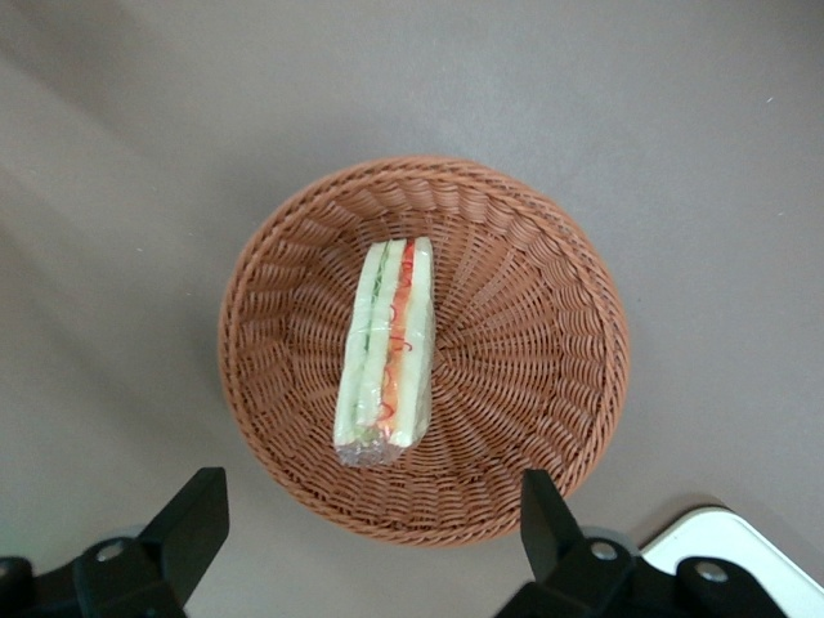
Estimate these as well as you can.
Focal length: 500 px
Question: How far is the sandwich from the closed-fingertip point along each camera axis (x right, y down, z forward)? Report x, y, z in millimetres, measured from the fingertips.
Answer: (-6, -31, 147)

